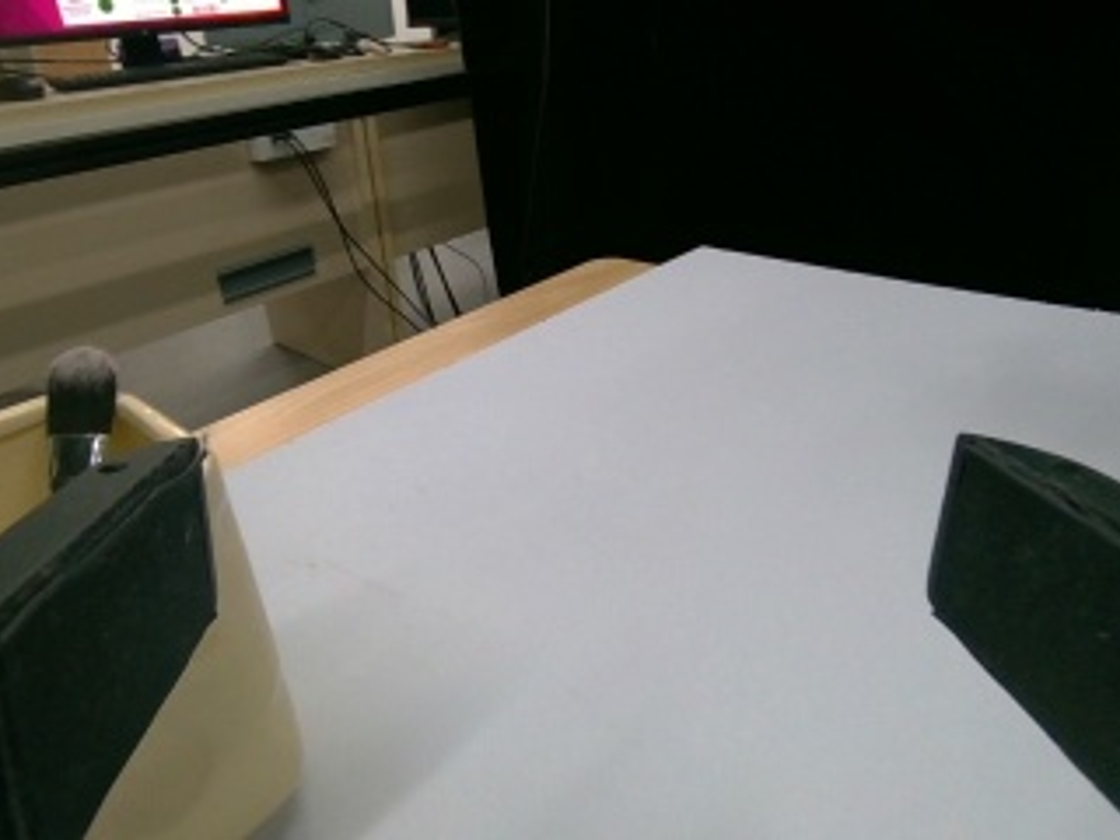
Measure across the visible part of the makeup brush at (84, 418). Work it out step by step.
Physical size ≈ 1.7 cm
Edges: (47, 418), (113, 418)
Size in pixels = 113 - 47 = 66 px
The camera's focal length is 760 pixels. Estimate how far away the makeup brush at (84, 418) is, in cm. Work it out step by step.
Distance from the camera = focal length × physical size / size in pixels = 760 × 1.7 / 66 = 19.6 cm
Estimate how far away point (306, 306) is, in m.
2.009
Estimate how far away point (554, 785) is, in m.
0.212
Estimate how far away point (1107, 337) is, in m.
0.420
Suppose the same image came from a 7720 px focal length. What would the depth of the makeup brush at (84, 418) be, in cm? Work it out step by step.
Distance from the camera = focal length × physical size / size in pixels = 7720 × 1.7 / 66 = 198.8 cm
